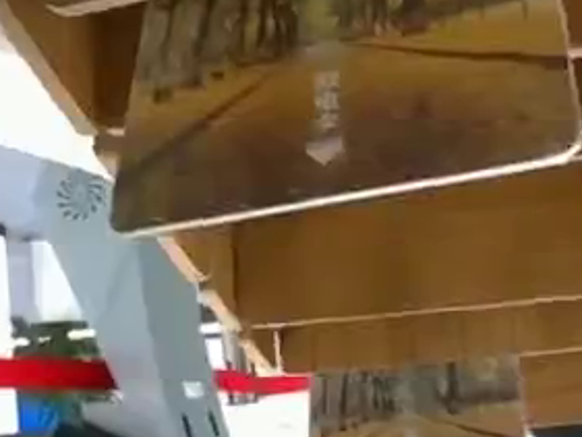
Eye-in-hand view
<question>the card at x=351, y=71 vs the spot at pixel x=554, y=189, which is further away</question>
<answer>Looks like the spot at pixel x=554, y=189.</answer>
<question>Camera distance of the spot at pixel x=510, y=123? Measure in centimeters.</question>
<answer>10.1 centimeters from the camera.</answer>
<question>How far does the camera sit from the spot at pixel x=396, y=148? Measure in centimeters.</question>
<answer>Maybe 10.5 centimeters.</answer>
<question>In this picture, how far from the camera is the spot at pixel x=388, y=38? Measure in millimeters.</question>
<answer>About 115 millimeters from the camera.</answer>
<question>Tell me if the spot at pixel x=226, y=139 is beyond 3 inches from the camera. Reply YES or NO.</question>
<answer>YES.</answer>
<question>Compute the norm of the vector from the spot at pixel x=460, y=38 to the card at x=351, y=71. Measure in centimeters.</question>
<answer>1.4 centimeters</answer>
